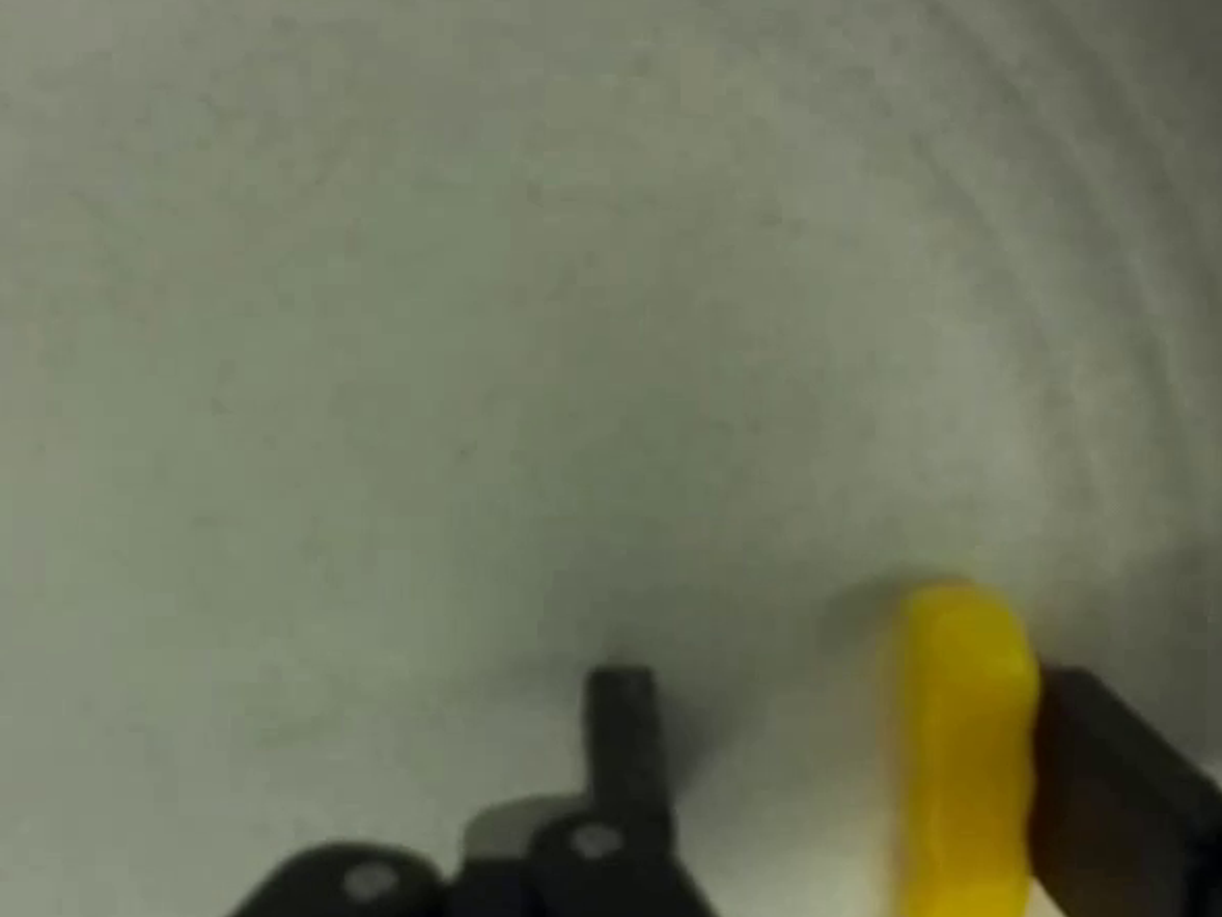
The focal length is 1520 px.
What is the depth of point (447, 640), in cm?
17.5
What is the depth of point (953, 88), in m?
0.155
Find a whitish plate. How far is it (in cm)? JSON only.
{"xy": [150, 337], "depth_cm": 17.1}
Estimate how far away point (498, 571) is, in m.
0.173
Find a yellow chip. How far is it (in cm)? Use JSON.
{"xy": [963, 820], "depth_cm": 16.4}
